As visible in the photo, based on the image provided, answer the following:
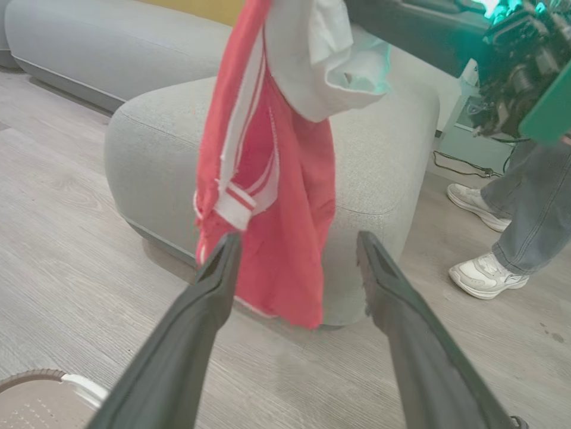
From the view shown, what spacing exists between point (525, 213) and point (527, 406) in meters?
0.433

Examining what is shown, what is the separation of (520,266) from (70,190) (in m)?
1.248

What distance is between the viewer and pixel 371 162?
1.506 feet

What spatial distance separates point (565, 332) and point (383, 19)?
39.43 inches

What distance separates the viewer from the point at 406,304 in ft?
0.248

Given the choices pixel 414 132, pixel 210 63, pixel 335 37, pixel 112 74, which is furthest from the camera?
pixel 112 74

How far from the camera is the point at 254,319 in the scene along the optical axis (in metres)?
0.619

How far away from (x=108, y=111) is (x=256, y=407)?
126.6cm

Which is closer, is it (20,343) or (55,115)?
(20,343)

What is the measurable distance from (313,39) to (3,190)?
1016mm

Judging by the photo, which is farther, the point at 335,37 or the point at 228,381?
the point at 228,381

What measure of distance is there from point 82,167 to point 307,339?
85.5cm

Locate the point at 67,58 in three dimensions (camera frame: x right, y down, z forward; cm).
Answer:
(-85.0, -60.9, 113.7)

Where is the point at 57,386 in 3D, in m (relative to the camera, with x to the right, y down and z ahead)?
(-0.279, 0.211, 0.367)

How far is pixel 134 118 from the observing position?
1.707 ft

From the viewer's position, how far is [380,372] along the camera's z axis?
1.890 ft

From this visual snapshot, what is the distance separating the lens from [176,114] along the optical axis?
0.507m

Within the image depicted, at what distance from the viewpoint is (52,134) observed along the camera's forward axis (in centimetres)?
104.9

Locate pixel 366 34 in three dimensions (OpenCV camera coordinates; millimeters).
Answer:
(42, -95, 146)

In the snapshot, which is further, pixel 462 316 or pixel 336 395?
pixel 462 316

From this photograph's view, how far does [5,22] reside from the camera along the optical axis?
1250mm

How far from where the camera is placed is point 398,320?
2.93 inches

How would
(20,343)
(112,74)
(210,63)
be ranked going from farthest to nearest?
(112,74), (210,63), (20,343)
